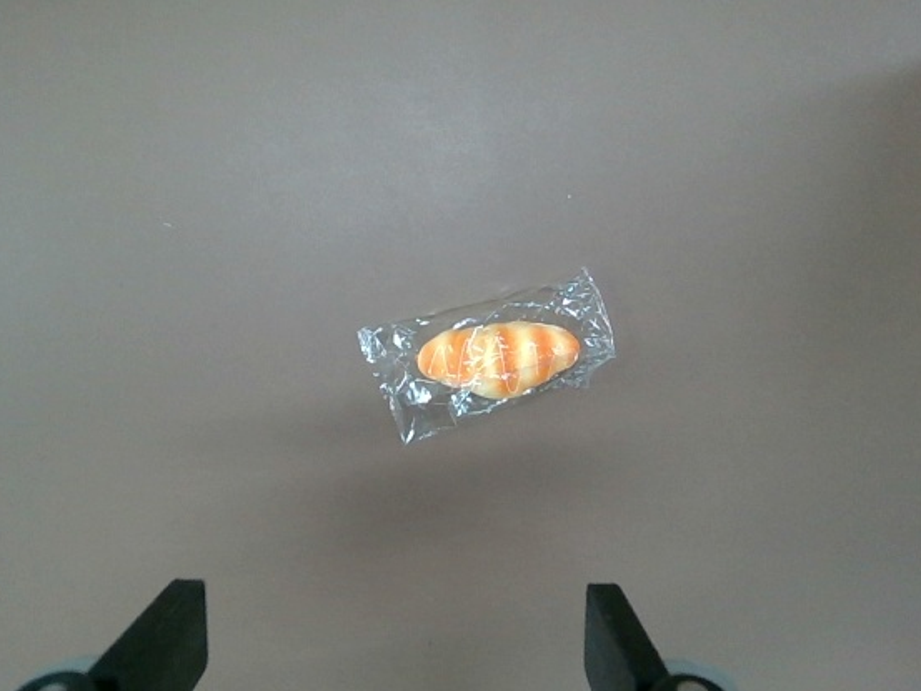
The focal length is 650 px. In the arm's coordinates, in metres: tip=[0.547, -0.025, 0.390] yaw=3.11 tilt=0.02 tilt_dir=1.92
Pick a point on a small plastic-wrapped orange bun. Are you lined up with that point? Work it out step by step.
Small plastic-wrapped orange bun: at (493, 357)
Going straight down, the gripper lands at: (419, 333)
Offset right in the image: about 0.060 m
Offset up in the image: about -0.015 m
Image right, in the arm's axes = (cos(yaw), sin(yaw)) = (cos(3.11), sin(3.11)) = (-1.000, 0.032)
Image up, in the arm's axes = (-sin(yaw), cos(yaw)) = (-0.032, -1.000)
Move = offset right * image right + offset up * image up = 0.060 * (-1.000, 0.032) + (-0.015) * (-0.032, -1.000) = (-0.060, 0.017) m
Goal = tip + move = (0.547, -0.025) + (-0.060, 0.017) = (0.487, -0.008) m
Distance to move = sqrt((-0.060)^2 + 0.017^2) = 0.062 m
Lined up (within 0.02 m)? 0.062 >= 0.02, so no
